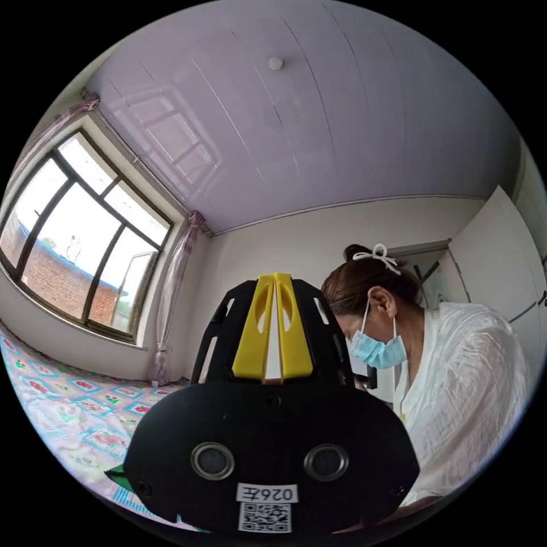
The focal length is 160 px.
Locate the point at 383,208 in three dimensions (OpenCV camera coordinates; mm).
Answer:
(1336, -880, 1637)

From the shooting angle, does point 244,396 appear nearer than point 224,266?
Yes

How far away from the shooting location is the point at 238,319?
0.08 m

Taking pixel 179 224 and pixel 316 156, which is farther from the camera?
pixel 179 224

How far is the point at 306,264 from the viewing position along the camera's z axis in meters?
1.77

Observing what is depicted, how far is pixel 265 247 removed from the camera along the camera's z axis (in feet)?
6.85

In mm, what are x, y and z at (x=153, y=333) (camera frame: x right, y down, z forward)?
(-1493, 668, 1535)

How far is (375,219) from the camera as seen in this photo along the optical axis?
5.349ft

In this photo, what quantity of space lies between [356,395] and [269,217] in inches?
94.13

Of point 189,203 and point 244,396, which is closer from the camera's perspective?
point 244,396

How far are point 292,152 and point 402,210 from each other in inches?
58.12

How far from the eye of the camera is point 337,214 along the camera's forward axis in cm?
187.3

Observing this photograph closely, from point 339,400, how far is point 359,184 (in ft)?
6.87

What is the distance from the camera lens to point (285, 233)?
2054 millimetres

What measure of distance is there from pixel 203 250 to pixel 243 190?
1.19 m

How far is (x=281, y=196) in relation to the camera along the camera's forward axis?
6.121ft

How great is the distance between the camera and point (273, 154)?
134.1cm

